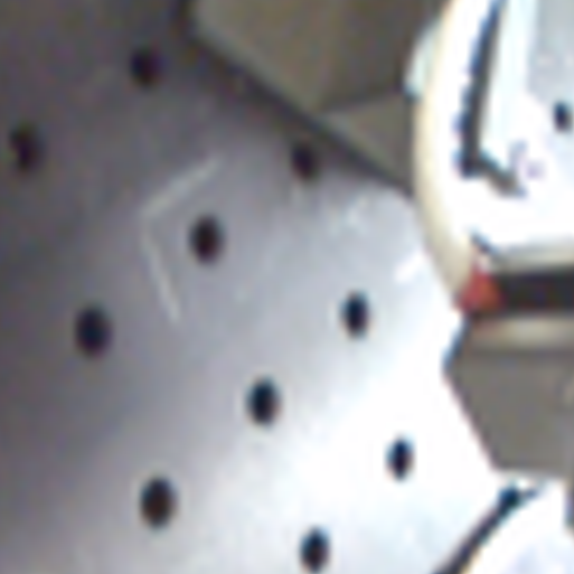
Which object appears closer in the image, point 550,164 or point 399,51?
point 399,51

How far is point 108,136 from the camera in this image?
0.517ft

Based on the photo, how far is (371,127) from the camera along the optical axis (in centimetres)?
17.4

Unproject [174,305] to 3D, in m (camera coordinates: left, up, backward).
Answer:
(0.019, -0.002, -0.165)

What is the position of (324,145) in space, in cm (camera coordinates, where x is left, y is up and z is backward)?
(-0.7, 2.0, -18.4)

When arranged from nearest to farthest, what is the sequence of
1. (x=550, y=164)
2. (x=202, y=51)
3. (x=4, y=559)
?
(x=4, y=559), (x=202, y=51), (x=550, y=164)

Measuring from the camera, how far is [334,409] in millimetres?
185

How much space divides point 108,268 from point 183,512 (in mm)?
34

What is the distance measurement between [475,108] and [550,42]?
6.2cm

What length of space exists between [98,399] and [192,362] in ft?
0.060

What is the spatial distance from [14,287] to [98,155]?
21 mm

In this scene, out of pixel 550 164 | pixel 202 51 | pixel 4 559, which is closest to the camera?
pixel 4 559

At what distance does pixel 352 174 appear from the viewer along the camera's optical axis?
18.8 centimetres

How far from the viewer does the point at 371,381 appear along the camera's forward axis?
19.1cm

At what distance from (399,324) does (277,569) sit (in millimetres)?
44

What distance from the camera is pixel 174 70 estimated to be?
0.165m

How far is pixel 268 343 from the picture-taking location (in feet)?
0.578

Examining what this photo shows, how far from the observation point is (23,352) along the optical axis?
0.149m

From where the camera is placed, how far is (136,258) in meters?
0.161

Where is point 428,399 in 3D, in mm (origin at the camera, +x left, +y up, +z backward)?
(-29, -17, -200)

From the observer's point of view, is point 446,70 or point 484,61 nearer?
point 446,70

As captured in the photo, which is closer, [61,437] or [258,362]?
[61,437]

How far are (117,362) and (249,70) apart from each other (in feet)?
0.147
